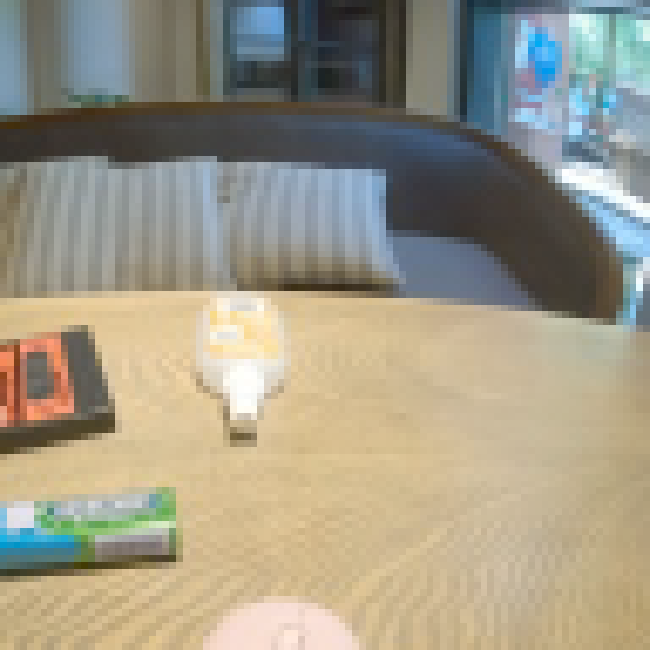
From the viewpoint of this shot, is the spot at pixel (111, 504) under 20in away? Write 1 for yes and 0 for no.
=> 1
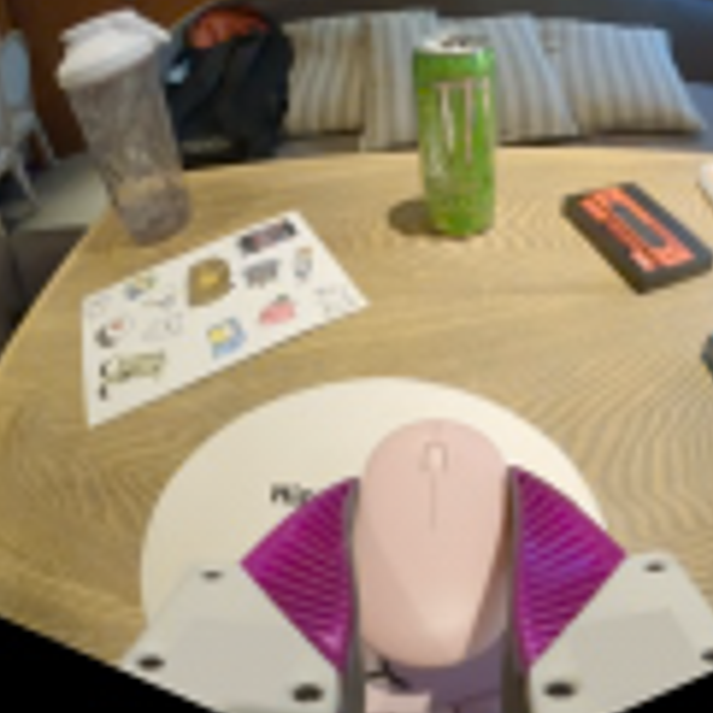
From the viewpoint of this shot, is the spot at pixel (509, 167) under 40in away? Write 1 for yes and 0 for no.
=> 1
